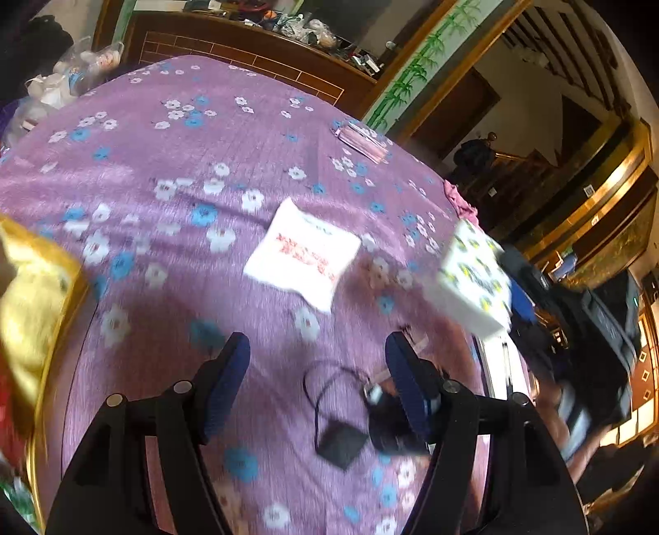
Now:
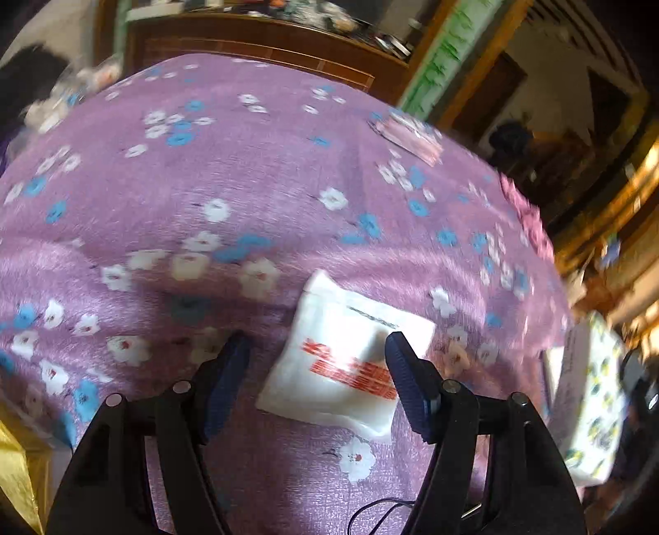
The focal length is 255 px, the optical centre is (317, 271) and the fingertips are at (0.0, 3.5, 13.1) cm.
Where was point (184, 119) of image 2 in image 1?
[195, 109]
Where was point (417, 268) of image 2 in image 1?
[348, 214]
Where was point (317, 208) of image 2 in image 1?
[286, 177]
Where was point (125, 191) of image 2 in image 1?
[158, 149]
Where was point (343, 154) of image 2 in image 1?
[307, 147]
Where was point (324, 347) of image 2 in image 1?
[288, 238]
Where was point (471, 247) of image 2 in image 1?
[399, 219]
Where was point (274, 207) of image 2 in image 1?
[258, 172]
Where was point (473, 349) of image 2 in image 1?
[393, 275]
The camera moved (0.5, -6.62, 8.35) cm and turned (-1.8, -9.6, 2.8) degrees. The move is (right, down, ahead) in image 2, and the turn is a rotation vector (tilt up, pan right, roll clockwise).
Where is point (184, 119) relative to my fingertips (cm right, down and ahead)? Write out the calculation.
In image 1: (195, 109)
Lens distortion: too large to triangulate
Depth ≈ 20.0 cm
Right of the camera ≈ -13.5 cm
Down from the camera ≈ -15.4 cm
Offset = (right, down, depth) − fingertips = (-13.5, -15.4, 20.0) − (0.0, 3.5, 13.1) = (-13.5, -18.9, 6.9) cm
Would the fingertips close on that exact spot? no
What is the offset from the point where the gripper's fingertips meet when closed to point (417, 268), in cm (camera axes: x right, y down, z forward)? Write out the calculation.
In image 1: (348, 214)
Lens distortion: small
Corrected for the turn = (348, 214) rotated by (1.8, 9.6, -2.8) degrees = (390, 201)
Disparity in y = 201 − 268 = -67 px
Pixels from centre = 201 − 271 = -70 px
Depth = (focal length × move down − pixels from centre × move ahead) ÷ disparity = (255 × (-6.62) − (-70) × 8.35) ÷ (-67) = (-1688.1 − (-584.5)) ÷ (-67) = -1103.6 ÷ (-67) = 16.5 cm
Right of the camera ≈ 6.9 cm
Down from the camera ≈ -0.2 cm
Offset = (right, down, depth) − fingertips = (6.9, -0.2, 16.5) − (0.0, 3.5, 13.1) = (6.9, -3.7, 3.4) cm
Would the fingertips close on that exact spot? no
